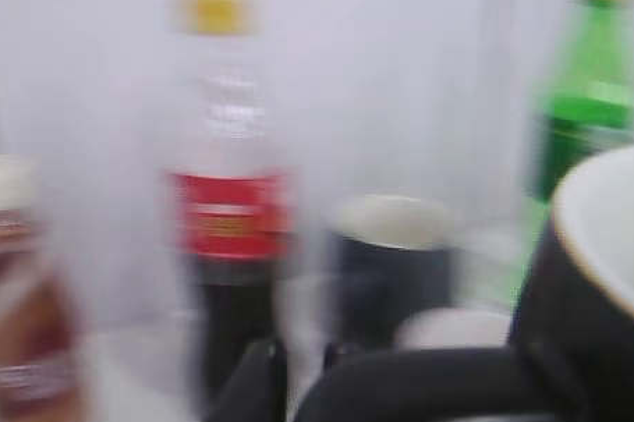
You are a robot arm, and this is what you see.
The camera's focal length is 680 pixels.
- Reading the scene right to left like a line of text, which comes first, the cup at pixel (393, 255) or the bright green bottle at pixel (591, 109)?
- the bright green bottle
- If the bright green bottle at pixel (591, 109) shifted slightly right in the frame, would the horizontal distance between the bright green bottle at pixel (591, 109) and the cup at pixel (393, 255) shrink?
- no
